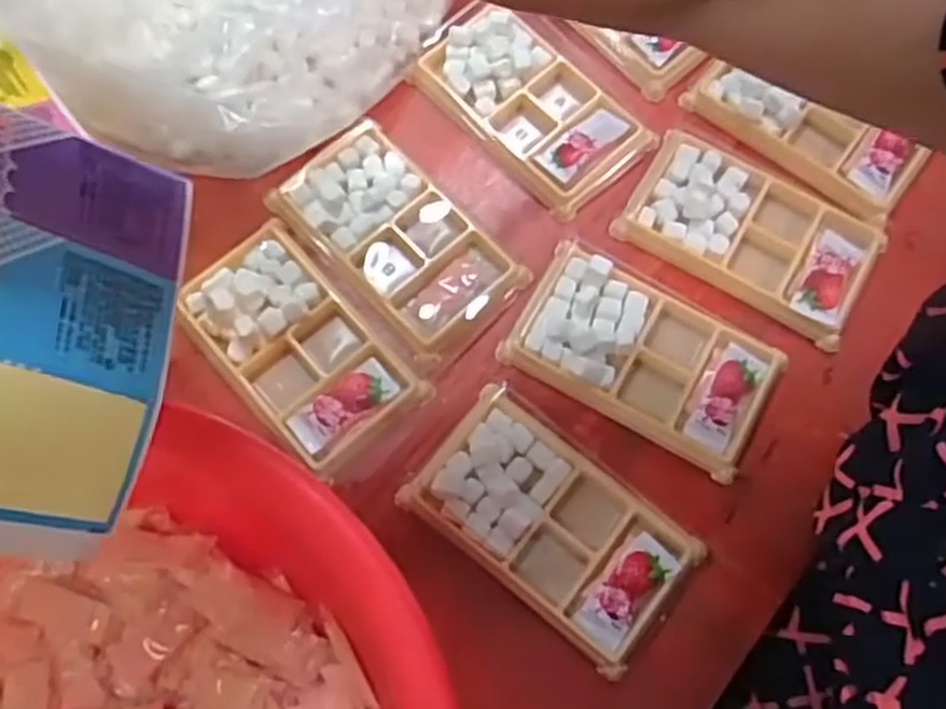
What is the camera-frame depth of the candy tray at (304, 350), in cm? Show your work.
Opposite edges: (212, 263), (378, 441)
Physical size across the line of sight ≈ 12.9 cm
Size in the image = √((378 - 212)² + (441 - 263)²) = 243 px
Focal length ≈ 830 px
Distance from the camera = focal length · physical size / size in the image = 830 · 12.9 / 243 = 44.1 cm
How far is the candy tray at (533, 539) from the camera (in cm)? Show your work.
Opposite edges: (447, 435), (664, 613)
Physical size across the line of sight ≈ 14.0 cm
Size in the image = √((664 - 447)² + (613 - 435)²) = 281 px
Distance from the camera = focal length · physical size / size in the image = 830 · 14.0 / 281 = 41.4 cm
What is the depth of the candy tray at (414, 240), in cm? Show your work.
Opposite edges: (314, 156), (487, 327)
Physical size across the line of sight ≈ 13.5 cm
Size in the image = √((487 - 314)² + (327 - 156)²) = 243 px
Distance from the camera = focal length · physical size / size in the image = 830 · 13.5 / 243 = 46.1 cm
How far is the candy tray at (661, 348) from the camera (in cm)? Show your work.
Opposite edges: (532, 295), (757, 421)
Physical size across the line of sight ≈ 13.8 cm
Size in the image = √((757 - 532)² + (421 - 295)²) = 258 px
Distance from the camera = focal length · physical size / size in the image = 830 · 13.8 / 258 = 44.4 cm
